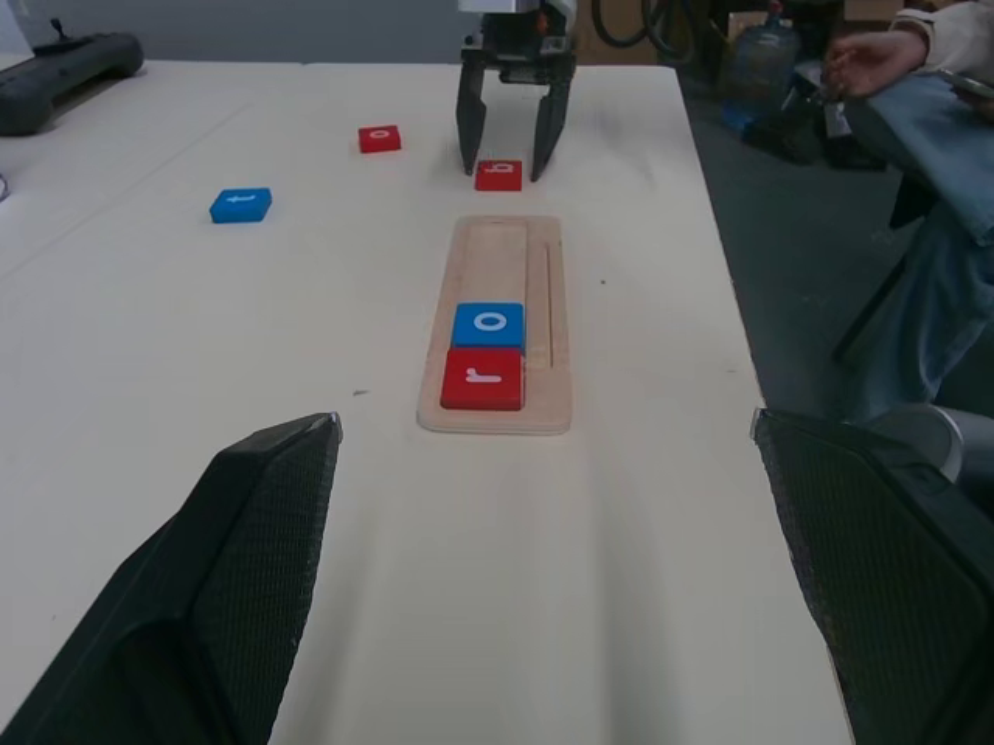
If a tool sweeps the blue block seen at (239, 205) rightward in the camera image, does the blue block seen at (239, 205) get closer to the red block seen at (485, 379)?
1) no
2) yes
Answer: 2
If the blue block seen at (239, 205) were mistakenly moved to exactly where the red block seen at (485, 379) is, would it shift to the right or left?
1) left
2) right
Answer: 2
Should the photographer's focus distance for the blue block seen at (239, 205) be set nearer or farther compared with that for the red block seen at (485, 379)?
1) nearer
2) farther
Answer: 2
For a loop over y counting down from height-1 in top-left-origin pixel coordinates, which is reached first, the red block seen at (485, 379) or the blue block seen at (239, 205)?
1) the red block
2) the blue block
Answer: 1
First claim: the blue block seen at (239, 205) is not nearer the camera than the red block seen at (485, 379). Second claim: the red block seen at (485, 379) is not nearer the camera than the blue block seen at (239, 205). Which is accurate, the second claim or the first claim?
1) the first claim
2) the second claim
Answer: 1
